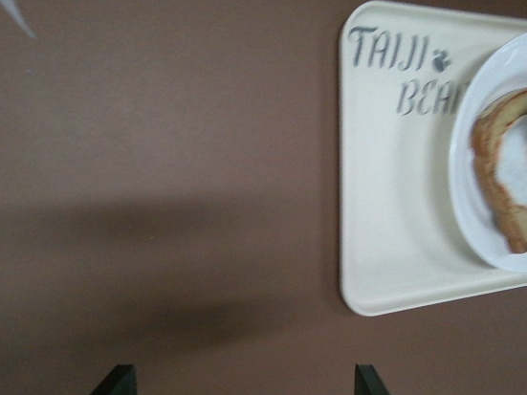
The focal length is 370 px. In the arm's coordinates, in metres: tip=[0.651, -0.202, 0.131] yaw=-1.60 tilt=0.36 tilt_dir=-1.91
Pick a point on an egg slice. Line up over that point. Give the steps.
Egg slice: pixel (520, 166)
Going straight down, the gripper lands at: (198, 282)
Error right in the picture ≈ 0.296 m
Error up in the picture ≈ 0.083 m
Picture right, in the arm's axes = (cos(yaw), sin(yaw)) = (cos(-1.60), sin(-1.60)) = (-0.029, -1.000)
Picture up, in the arm's axes = (-sin(yaw), cos(yaw)) = (1.000, -0.029)
Move = error right · picture right + error up · picture up = 0.296 · (-0.029, -1.000) + 0.083 · (1.000, -0.029) = (0.074, -0.298) m
Target = tip + move = (0.651, -0.202) + (0.074, -0.298) = (0.725, -0.500) m
Distance to move = √(0.074² + (-0.298)²) = 0.307 m
Lined up to begin with (within 0.02 m)? 0.307 ≥ 0.02, so no
